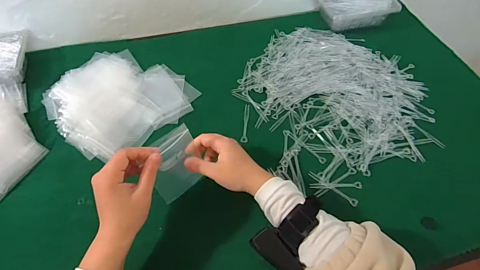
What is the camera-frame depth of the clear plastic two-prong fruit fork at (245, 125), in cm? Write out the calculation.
Edges: (248, 104), (243, 143)
True span across the line of sight ≈ 7.3 cm
Span in the image = sqrt((248 - 243)^2 + (143 - 104)^2) = 39 px
Focal length ≈ 300 px
Depth = focal length * true span / span in the image = 300 * 7.3 / 39 = 56.2 cm
